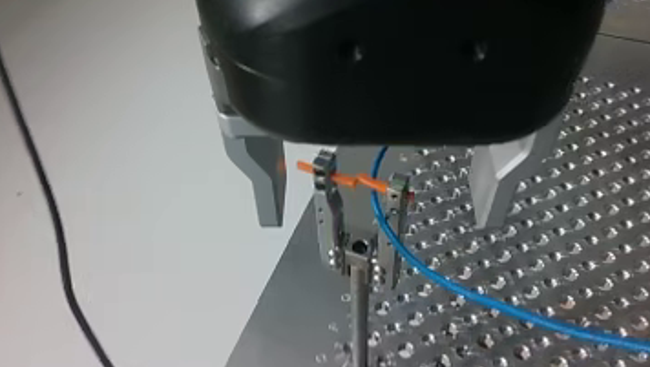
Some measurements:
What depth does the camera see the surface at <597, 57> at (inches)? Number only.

18.4

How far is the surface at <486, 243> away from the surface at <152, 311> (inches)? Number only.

8.4

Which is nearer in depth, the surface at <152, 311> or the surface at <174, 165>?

surface at <152, 311>

